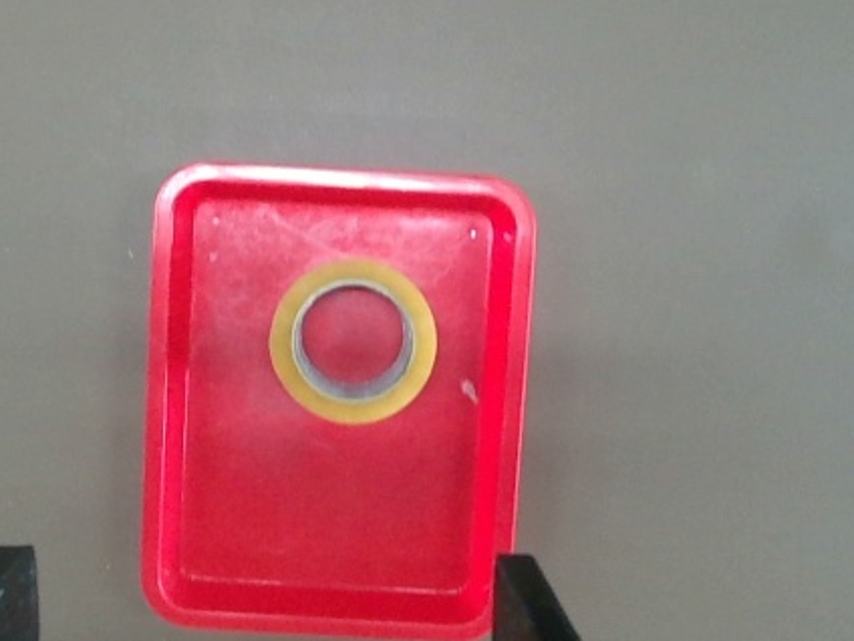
1. If the tape were tagged 'small' and the red tray located at <299, 515> tagged 'large', would the tags be wrong?
no
2. Held up at the same distance, which would hide a larger area of the wall behind it, the tape or the red tray located at <299, 515>?
the red tray
